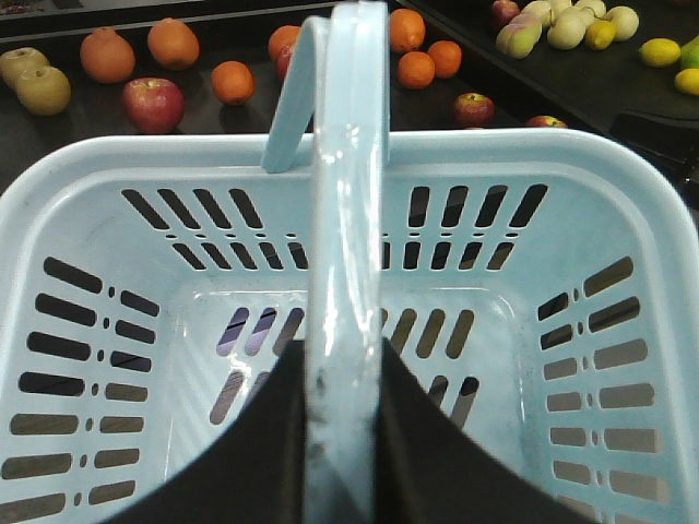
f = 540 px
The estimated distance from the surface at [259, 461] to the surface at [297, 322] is 0.272 m.
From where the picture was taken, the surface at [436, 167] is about 0.224 m away.
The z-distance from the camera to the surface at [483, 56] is 1.050 m.
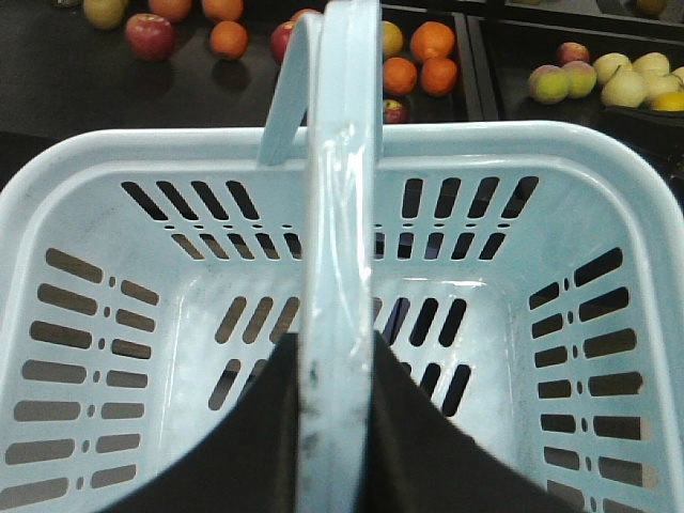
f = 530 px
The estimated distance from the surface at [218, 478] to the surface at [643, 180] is 0.194 m.
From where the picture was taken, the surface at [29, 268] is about 0.220 m away.
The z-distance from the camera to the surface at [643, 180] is 0.199 m.
